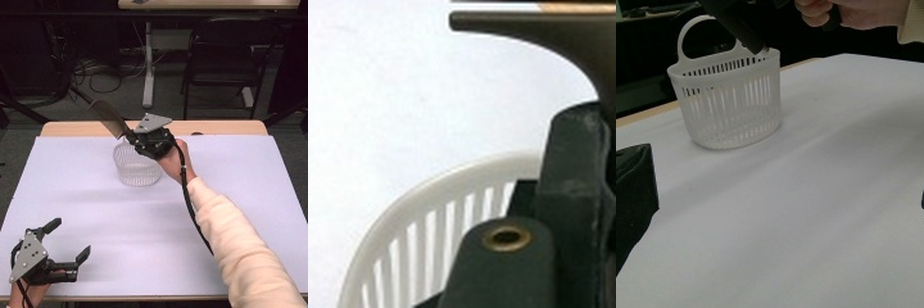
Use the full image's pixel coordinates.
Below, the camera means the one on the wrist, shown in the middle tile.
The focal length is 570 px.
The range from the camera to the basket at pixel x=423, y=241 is 7.3 inches.
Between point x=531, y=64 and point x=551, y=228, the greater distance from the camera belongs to point x=531, y=64.
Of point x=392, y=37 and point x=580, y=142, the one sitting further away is point x=392, y=37.
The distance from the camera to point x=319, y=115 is 12.4 inches.
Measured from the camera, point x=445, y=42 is 14.3 inches away.
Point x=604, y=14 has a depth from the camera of 3.0 inches.
